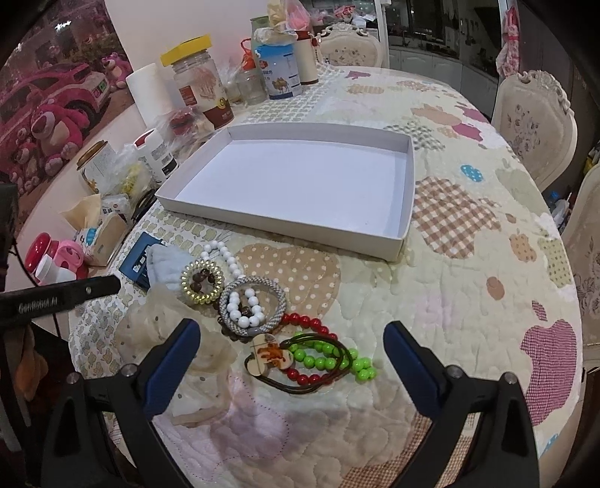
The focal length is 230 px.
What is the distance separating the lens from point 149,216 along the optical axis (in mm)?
322

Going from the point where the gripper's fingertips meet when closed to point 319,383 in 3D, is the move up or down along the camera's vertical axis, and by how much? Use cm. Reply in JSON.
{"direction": "down", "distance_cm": 5.6}

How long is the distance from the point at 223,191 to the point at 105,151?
0.894 feet

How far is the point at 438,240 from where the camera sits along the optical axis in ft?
0.67

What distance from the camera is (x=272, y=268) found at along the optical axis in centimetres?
22.8

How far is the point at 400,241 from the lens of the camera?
176 mm

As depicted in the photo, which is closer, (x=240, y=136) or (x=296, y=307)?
(x=296, y=307)

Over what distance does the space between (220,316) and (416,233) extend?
214 millimetres

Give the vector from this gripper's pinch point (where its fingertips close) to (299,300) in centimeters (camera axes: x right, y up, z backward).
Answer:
(0.8, -0.2, -7.4)

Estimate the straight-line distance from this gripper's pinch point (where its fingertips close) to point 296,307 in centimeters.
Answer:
7.1

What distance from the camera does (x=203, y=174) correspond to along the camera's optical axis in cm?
35.6

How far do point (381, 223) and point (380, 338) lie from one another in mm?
121

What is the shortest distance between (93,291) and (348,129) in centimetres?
38.3

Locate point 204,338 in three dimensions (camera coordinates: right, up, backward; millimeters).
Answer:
(-63, -60, -154)

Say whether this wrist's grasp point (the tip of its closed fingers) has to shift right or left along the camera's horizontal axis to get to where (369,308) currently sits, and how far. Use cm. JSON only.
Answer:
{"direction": "right", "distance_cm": 6.8}

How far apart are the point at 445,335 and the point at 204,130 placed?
54.0 centimetres

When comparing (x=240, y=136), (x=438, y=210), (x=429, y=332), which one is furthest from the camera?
(x=240, y=136)

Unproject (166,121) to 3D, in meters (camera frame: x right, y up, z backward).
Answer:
(-0.270, 0.297, -0.387)

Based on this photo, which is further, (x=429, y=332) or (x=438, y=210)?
(x=438, y=210)

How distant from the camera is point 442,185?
24.6 centimetres

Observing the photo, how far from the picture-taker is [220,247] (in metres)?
0.25

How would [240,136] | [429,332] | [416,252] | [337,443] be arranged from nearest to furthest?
[337,443]
[429,332]
[416,252]
[240,136]

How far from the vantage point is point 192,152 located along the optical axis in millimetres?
418

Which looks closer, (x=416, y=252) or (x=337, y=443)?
(x=337, y=443)

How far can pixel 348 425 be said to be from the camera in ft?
0.44

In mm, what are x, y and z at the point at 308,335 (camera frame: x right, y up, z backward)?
(14, -58, -162)

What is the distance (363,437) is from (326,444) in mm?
29
